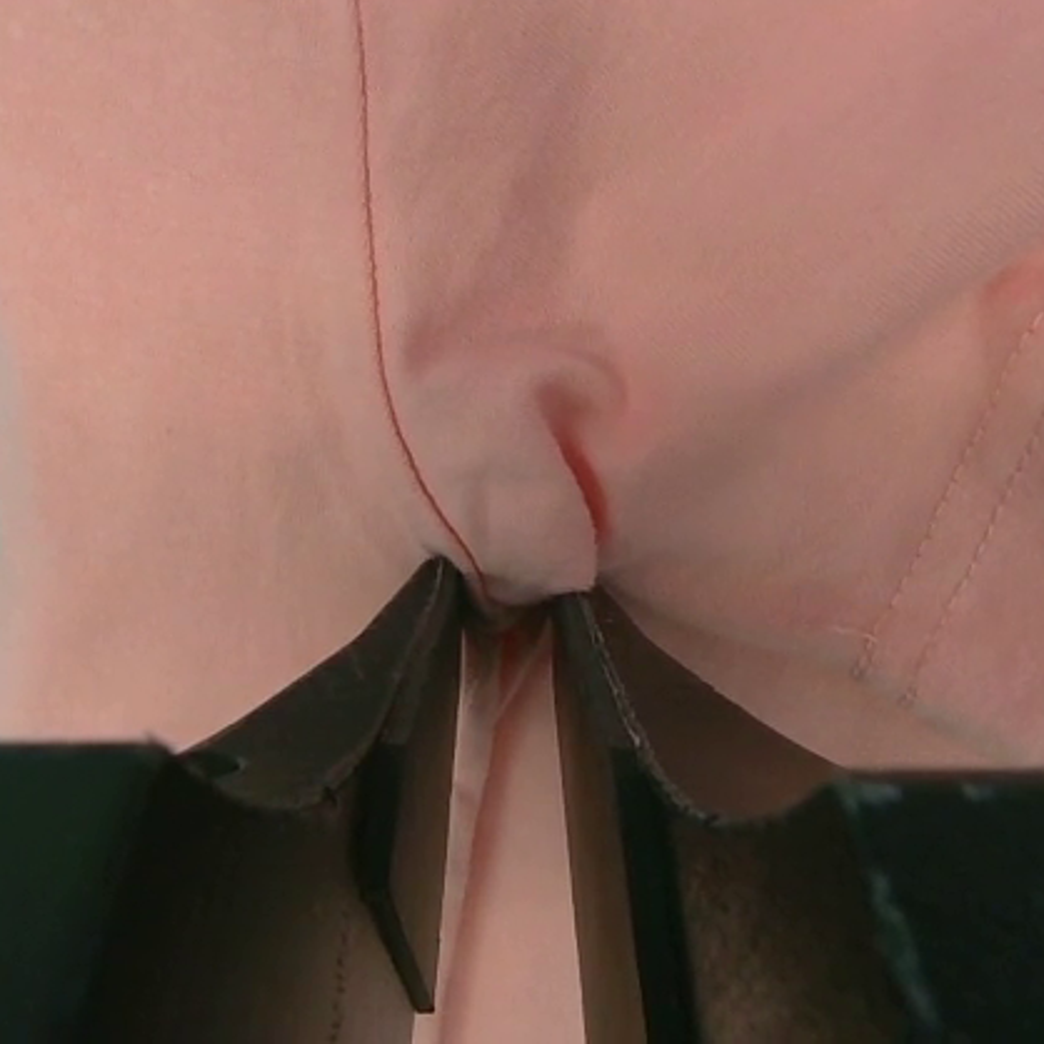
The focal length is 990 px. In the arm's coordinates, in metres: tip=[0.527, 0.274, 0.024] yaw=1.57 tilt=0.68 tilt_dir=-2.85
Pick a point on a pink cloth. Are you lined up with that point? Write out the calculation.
Pink cloth: pixel (768, 243)
Where the gripper would land, going straight down: (502, 578)
Error right in the image ~ 0.036 m
Error up in the image ~ 0.050 m
Image right, in the arm's axes = (cos(yaw), sin(yaw)) = (cos(1.57), sin(1.57)) = (0.001, 1.000)
Image up, in the arm's axes = (-sin(yaw), cos(yaw)) = (-1.000, 0.001)
Move = error right * image right + error up * image up = 0.036 * (0.001, 1.000) + 0.050 * (-1.000, 0.001) = (-0.050, 0.036) m
Target = tip + move = (0.527, 0.274) + (-0.050, 0.036) = (0.477, 0.310) m
Length of the move = sqrt((-0.050)**2 + 0.036**2) = 0.062 m
Lined up (within 0.02 m)? 0.062 >= 0.02, so no
